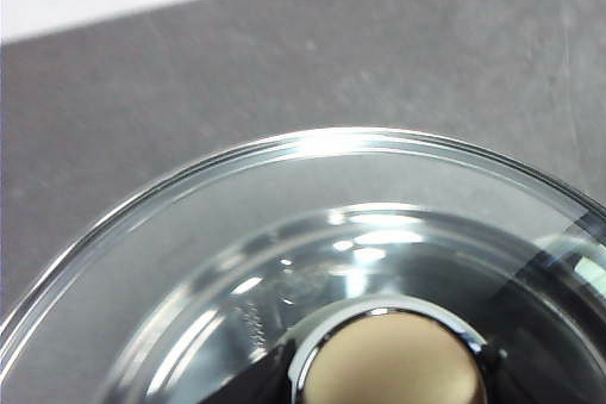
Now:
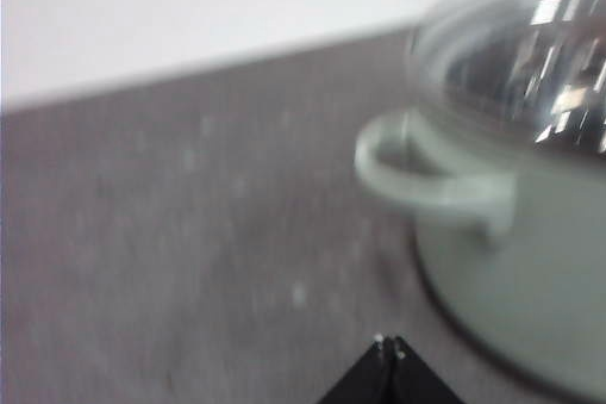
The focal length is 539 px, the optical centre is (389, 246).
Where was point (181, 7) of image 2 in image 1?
out of view
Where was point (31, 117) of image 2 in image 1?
out of view
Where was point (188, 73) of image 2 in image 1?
out of view
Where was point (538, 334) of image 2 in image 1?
out of view
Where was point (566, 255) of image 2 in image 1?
out of view
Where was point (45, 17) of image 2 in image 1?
out of view
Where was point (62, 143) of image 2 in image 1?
out of view
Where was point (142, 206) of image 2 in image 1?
out of view
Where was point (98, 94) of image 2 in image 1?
out of view
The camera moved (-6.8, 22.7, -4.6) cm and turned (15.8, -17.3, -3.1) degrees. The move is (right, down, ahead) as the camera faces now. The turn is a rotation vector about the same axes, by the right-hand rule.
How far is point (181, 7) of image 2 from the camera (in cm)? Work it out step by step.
Match in image 1: out of view, so can't triangulate
Estimated depth ≈ 65.9 cm
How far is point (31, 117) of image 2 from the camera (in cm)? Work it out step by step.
Match in image 1: out of view, so can't triangulate
Estimated depth ≈ 61.5 cm
